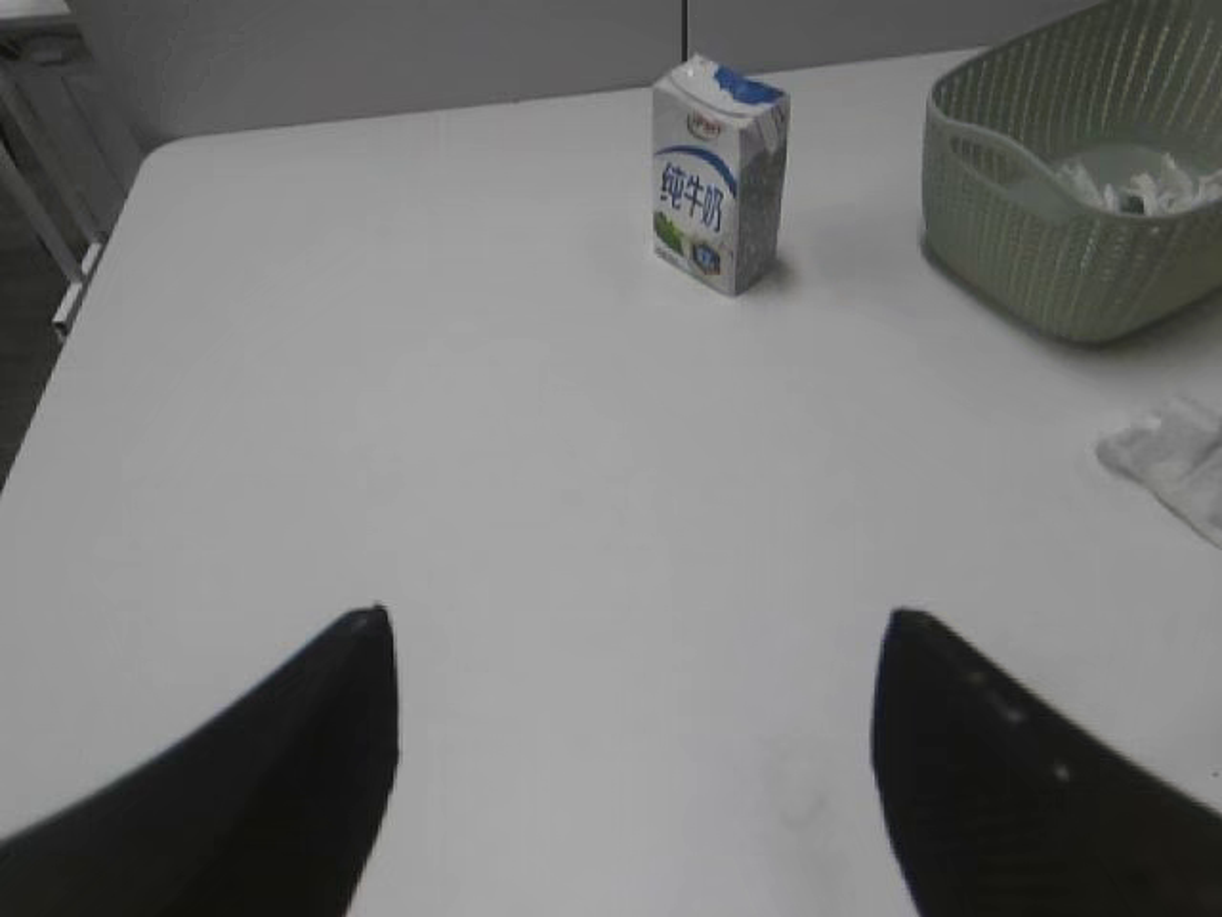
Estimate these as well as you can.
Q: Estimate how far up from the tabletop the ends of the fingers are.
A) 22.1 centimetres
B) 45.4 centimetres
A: A
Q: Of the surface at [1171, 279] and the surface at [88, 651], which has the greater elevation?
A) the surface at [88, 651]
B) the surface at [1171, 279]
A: B
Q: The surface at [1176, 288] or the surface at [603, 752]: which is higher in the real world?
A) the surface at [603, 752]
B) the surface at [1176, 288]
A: B
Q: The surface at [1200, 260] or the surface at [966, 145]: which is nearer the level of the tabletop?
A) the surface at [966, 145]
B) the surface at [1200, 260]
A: B
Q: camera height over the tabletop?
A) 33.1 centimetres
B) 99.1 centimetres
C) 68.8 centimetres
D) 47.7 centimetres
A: A
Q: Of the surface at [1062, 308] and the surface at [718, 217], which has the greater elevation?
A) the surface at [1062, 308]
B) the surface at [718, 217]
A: B
